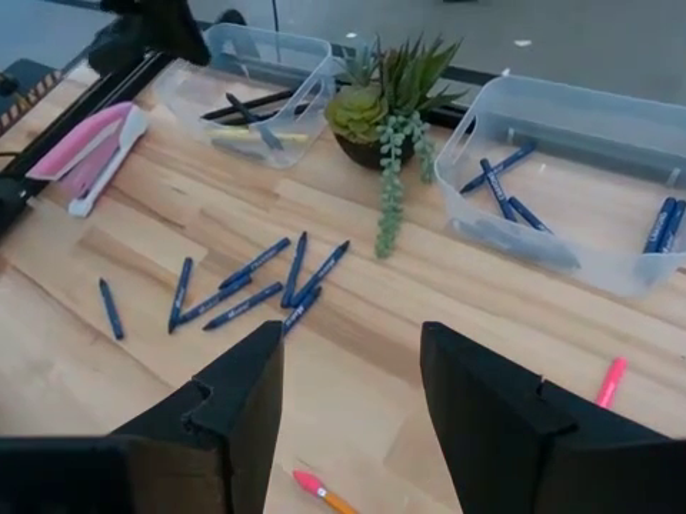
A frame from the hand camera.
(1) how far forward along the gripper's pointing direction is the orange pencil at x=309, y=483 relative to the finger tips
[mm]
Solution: 177 mm.
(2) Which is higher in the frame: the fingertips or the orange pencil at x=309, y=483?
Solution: The fingertips.
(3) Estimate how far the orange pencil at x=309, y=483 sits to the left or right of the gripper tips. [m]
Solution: 0.014 m to the left.
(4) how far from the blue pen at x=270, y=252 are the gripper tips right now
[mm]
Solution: 380 mm.
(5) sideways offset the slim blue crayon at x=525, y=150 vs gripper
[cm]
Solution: 20.2 cm to the right.
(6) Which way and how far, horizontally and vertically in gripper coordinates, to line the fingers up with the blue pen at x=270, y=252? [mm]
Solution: 56 mm to the left and 107 mm down.
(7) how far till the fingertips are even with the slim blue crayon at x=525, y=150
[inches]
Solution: 14.9 in.
